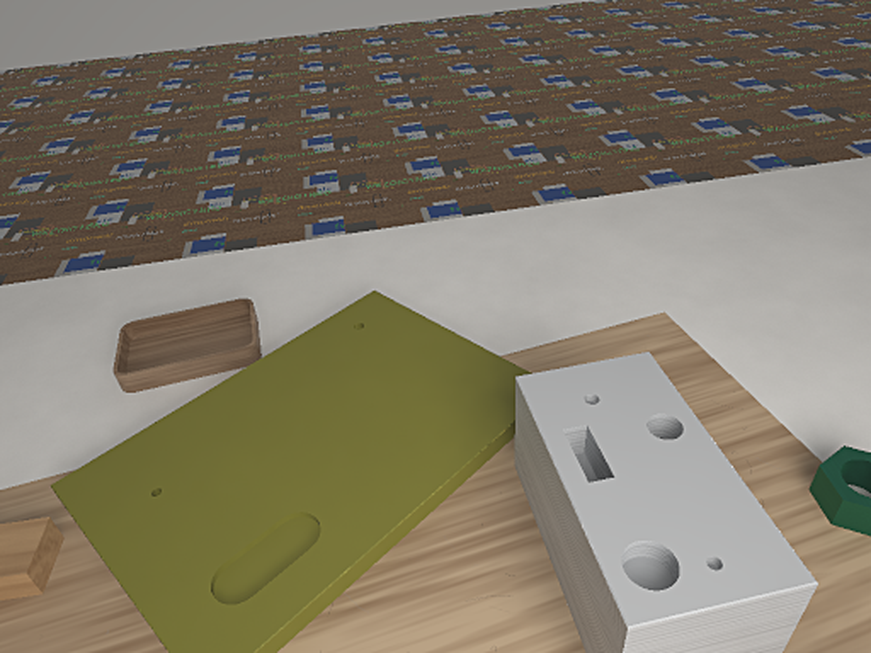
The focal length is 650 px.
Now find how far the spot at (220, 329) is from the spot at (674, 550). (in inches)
12

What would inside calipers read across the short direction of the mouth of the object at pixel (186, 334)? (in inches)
2

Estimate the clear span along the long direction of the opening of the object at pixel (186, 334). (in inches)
3

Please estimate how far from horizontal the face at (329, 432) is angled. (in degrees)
0

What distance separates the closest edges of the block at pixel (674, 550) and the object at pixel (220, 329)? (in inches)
7

